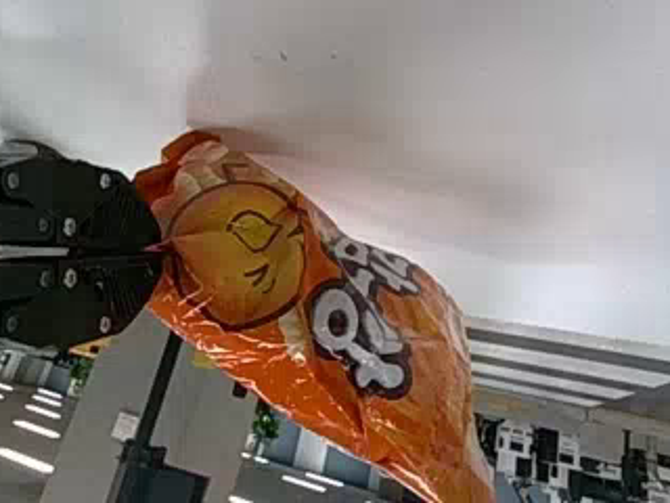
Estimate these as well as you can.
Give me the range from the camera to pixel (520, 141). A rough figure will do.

0.2 metres.

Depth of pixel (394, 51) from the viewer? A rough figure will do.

0.2 metres.

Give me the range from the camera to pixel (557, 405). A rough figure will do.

6.0 metres.

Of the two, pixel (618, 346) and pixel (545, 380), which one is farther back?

Pixel (545, 380).

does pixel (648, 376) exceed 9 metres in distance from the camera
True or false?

False.

